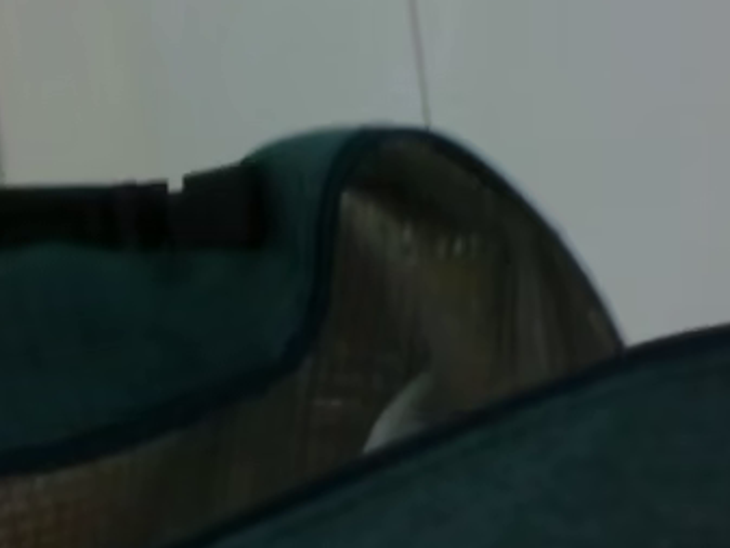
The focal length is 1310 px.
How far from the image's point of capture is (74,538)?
0.255 meters

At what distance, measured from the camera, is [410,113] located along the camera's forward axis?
31.50 inches

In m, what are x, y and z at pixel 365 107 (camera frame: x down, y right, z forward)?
(-0.107, 0.000, 0.837)

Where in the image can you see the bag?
[581,525]

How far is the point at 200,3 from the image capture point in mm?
982

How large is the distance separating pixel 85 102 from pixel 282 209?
3.245ft

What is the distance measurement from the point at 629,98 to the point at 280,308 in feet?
1.329

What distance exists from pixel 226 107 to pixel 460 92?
27.3 centimetres

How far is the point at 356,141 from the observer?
294 millimetres

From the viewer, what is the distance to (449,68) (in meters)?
0.765

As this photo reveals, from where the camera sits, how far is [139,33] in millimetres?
1079

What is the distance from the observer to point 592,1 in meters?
0.667

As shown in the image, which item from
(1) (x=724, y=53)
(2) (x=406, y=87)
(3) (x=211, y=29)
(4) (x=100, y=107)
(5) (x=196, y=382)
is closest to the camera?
(5) (x=196, y=382)

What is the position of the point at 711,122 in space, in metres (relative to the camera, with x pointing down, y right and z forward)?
(-0.070, 0.160, 0.621)

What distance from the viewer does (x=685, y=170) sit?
0.638 metres

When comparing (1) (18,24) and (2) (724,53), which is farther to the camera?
(1) (18,24)

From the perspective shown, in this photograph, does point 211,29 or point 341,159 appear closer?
point 341,159

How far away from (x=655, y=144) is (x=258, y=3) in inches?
14.39
